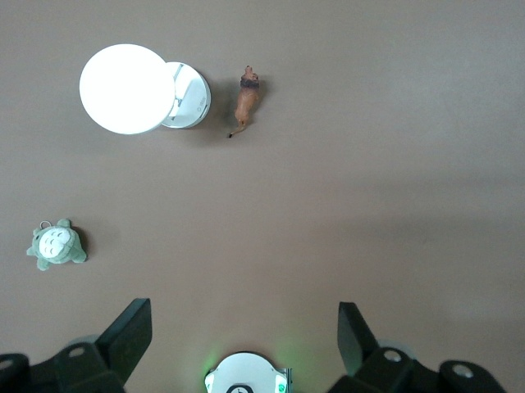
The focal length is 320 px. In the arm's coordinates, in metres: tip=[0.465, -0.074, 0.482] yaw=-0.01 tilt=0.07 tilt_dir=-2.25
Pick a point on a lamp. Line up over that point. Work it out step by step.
Lamp: at (134, 92)
Spot straight below the gripper: (270, 195)
Error right in the picture ≈ -0.164 m
Error up in the picture ≈ 0.166 m
Picture right, in the arm's axes = (cos(yaw), sin(yaw)) = (cos(-0.01), sin(-0.01)) = (1.000, -0.010)
Picture up, in the arm's axes = (-sin(yaw), cos(yaw)) = (0.010, 1.000)
Move = error right × picture right + error up × picture up = -0.164 × (1.000, -0.010) + 0.166 × (0.010, 1.000) = (-0.162, 0.168) m
Goal = tip + move = (0.465, -0.074) + (-0.162, 0.168) = (0.303, 0.094) m
Length of the move = √((-0.162)² + 0.168²) = 0.233 m
Lined up already (within 0.02 m)? 0.233 ≥ 0.02, so no
